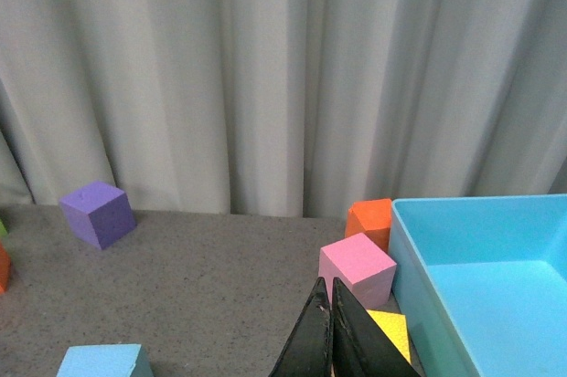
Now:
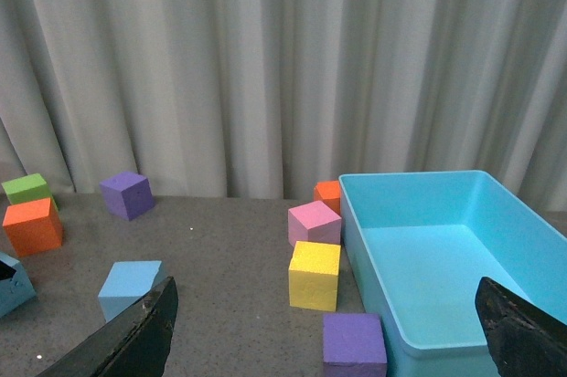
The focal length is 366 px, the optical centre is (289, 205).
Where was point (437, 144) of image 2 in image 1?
[502, 150]
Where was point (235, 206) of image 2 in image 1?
[242, 228]
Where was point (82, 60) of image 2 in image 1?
[25, 29]
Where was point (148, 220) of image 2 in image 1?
[127, 249]
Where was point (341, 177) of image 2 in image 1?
[395, 202]
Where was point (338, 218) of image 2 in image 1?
[392, 264]
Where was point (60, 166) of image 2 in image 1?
[11, 172]
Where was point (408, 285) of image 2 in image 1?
[494, 364]
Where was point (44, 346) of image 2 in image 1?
out of view
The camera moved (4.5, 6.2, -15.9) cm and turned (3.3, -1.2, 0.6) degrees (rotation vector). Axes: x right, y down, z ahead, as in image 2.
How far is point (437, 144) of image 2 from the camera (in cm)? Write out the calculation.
Match in image 1: (502, 150)
Lens distortion: small
Without the rotation = (502, 150) rotated by (-3.3, 1.2, -0.6) degrees = (510, 169)
Disparity in x = 510 - 437 = 73 px
Pixels from centre = 510 - 289 = 221 px
Depth = (focal length · move right - pixels from centre · move ahead) / disparity = (366 · 4.5 - 221 · (-15.9)) / 73 = (1647 - (-3513.9)) / 73 = 5160.9 / 73 = 70.7 cm
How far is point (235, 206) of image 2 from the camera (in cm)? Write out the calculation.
Match in image 1: (242, 228)
Lens distortion: small
Without the rotation = (242, 228) rotated by (-3.3, 1.2, -0.6) degrees = (250, 250)
Disparity in y = 250 - 206 = 44 px
Pixels from centre = 250 - 205 = 45 px
Depth = (focal length · move down - pixels from centre · move ahead) / disparity = (366 · 6.2 - 45 · (-15.9)) / 44 = (2269.2 - (-715.5)) / 44 = 2984.7 / 44 = 67.8 cm
